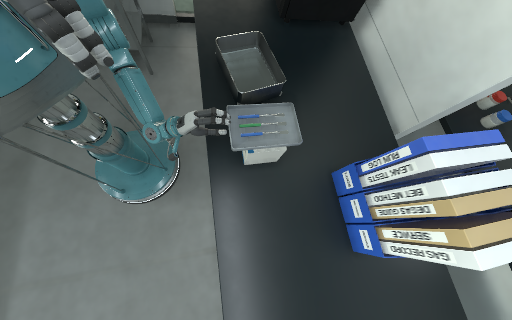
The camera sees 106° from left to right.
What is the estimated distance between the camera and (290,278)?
1.930 ft

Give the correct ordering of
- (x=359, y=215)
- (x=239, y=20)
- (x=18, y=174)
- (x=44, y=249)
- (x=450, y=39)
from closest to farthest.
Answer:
1. (x=359, y=215)
2. (x=450, y=39)
3. (x=239, y=20)
4. (x=44, y=249)
5. (x=18, y=174)

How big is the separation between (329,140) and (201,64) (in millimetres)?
594

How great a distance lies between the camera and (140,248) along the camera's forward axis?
127.3 centimetres

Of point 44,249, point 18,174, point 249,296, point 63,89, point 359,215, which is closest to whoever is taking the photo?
point 63,89

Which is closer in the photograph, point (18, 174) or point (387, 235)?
point (387, 235)

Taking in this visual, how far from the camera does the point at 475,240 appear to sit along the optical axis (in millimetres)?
347

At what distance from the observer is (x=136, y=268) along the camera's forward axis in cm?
123.6

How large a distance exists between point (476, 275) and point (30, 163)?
2642 millimetres

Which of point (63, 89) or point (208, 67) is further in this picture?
point (208, 67)

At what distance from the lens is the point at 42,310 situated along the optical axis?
1103 mm

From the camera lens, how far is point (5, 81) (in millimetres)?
376

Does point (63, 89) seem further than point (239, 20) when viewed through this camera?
No

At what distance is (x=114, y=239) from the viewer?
1.265m

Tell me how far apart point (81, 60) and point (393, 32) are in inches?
45.17

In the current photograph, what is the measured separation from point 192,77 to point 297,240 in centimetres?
165.7

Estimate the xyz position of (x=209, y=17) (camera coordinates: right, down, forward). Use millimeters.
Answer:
(-207, -634, 862)

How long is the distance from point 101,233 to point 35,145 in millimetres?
801

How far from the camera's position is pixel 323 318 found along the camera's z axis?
1.868 ft

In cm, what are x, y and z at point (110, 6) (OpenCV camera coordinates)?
(-126.2, -133.1, 167.9)

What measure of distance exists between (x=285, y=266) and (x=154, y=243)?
1.064 meters

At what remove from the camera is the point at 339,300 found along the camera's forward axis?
0.591m

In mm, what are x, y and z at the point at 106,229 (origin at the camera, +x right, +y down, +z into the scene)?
(-985, 458, 1275)
